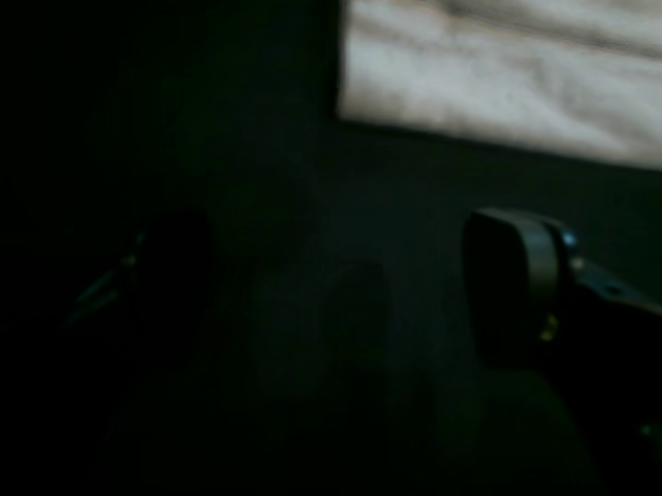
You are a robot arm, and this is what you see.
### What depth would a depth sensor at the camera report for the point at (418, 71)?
171 mm

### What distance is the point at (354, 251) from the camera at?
159 mm

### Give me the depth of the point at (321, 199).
161 mm

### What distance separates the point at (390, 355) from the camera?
157 mm

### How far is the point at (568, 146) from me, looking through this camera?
173 mm

